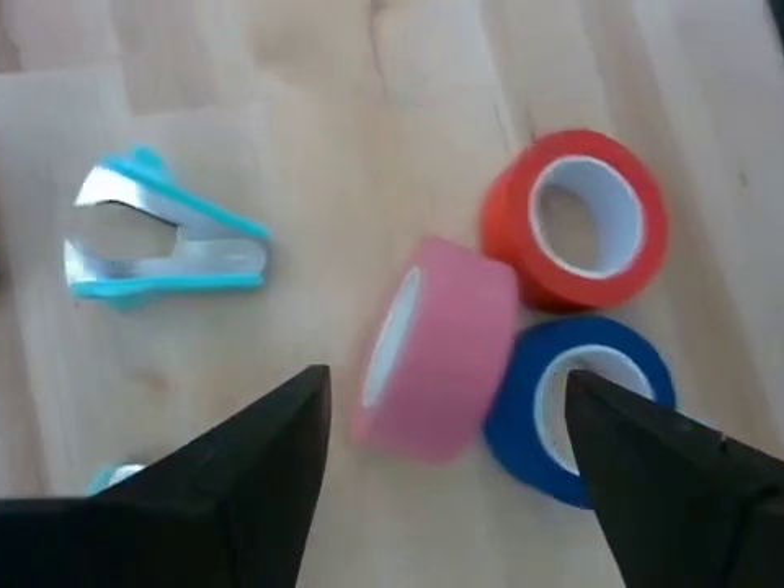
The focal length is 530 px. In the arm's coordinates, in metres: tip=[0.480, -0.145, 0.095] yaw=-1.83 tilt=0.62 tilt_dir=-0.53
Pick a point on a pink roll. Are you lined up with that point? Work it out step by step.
Pink roll: at (430, 353)
Spot straight below the gripper: (424, 398)
Offset right in the picture: about 0.001 m
Offset up in the picture: about 0.011 m
Picture right, in the arm's axes = (cos(yaw), sin(yaw)) = (cos(-1.83), sin(-1.83)) = (-0.256, -0.967)
Picture up, in the arm's axes = (-sin(yaw), cos(yaw)) = (0.967, -0.256)
Move = offset right * picture right + offset up * picture up = 0.001 * (-0.256, -0.967) + 0.011 * (0.967, -0.256) = (0.010, -0.004) m
New position = tip + move = (0.480, -0.145) + (0.010, -0.004) = (0.490, -0.149) m
Distance to move = sqrt(0.010^2 + (-0.004)^2) = 0.011 m
Lined up (within 0.02 m)? 0.011 < 0.02, so yes
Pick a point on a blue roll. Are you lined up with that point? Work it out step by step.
Blue roll: at (526, 443)
Spot straight below the gripper: (424, 398)
Offset right in the picture: about 0.037 m
Offset up in the picture: about -0.011 m
Picture right, in the arm's axes = (cos(yaw), sin(yaw)) = (cos(-1.83), sin(-1.83)) = (-0.256, -0.967)
Picture up, in the arm's axes = (-sin(yaw), cos(yaw)) = (0.967, -0.256)
Move = offset right * picture right + offset up * picture up = 0.037 * (-0.256, -0.967) + (-0.011) * (0.967, -0.256) = (-0.020, -0.033) m
New position = tip + move = (0.480, -0.145) + (-0.020, -0.033) = (0.460, -0.178) m
Distance to move = sqrt((-0.020)^2 + (-0.033)^2) = 0.039 m
Lined up (within 0.02 m)? 0.039 >= 0.02, so no
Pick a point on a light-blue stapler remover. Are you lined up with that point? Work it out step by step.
Light-blue stapler remover: at (169, 253)
Spot straight below the gripper: (424, 398)
Offset right in the picture: about -0.075 m
Offset up in the picture: about 0.048 m
Picture right, in the arm's axes = (cos(yaw), sin(yaw)) = (cos(-1.83), sin(-1.83)) = (-0.256, -0.967)
Picture up, in the arm's axes = (-sin(yaw), cos(yaw)) = (0.967, -0.256)
Move = offset right * picture right + offset up * picture up = -0.075 * (-0.256, -0.967) + 0.048 * (0.967, -0.256) = (0.066, 0.060) m
New position = tip + move = (0.480, -0.145) + (0.066, 0.060) = (0.546, -0.085) m
Distance to move = sqrt(0.066^2 + 0.060^2) = 0.089 m
Lined up (within 0.02 m)? 0.089 >= 0.02, so no
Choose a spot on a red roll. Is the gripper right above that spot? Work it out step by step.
Red roll: at (577, 221)
Spot straight below the gripper: (424, 398)
Offset right in the picture: about 0.071 m
Offset up in the picture: about 0.071 m
Picture right, in the arm's axes = (cos(yaw), sin(yaw)) = (cos(-1.83), sin(-1.83)) = (-0.256, -0.967)
Picture up, in the arm's axes = (-sin(yaw), cos(yaw)) = (0.967, -0.256)
Move = offset right * picture right + offset up * picture up = 0.071 * (-0.256, -0.967) + 0.071 * (0.967, -0.256) = (0.050, -0.087) m
New position = tip + move = (0.480, -0.145) + (0.050, -0.087) = (0.530, -0.232) m
Distance to move = sqrt(0.050^2 + (-0.087)^2) = 0.100 m
Lined up (within 0.02 m)? 0.100 >= 0.02, so no
